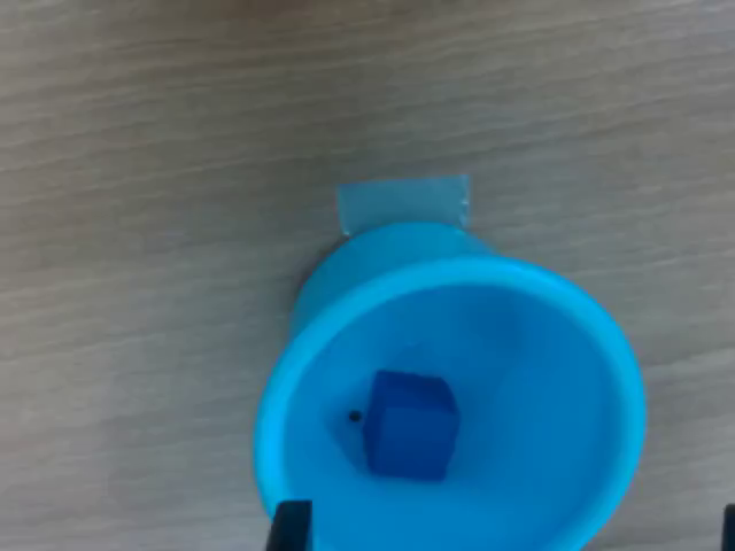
<question>How far does the spot at pixel (555, 170) lie from the point of view of this shot? Answer in millimetres. No need to be exact. Write numbers in words.</question>
<answer>two hundred thirty-six millimetres</answer>
<question>Estimate, in the real 3D scene, the distance from the spot at pixel (603, 250) to the spot at pixel (64, 362). Answer in millimetres. No need to be exact. Write numbers in words.</question>
<answer>one hundred eighty-nine millimetres</answer>
<question>Is the spot at pixel (374, 268) less than 100 millimetres from the camera?</question>
<answer>no</answer>
<question>depth from camera for the spot at pixel (111, 229)
Answer in millimetres. No need to be exact. Write numbers in words.</question>
<answer>two hundred twenty-seven millimetres</answer>
